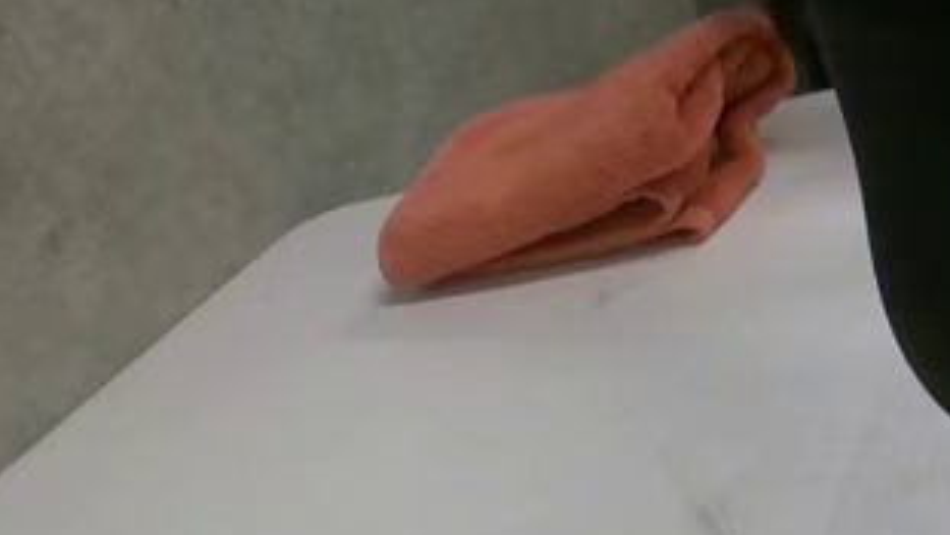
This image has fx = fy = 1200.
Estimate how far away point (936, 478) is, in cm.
37.2
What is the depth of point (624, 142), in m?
0.590
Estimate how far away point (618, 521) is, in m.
0.425
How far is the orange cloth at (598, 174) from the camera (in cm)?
66.2
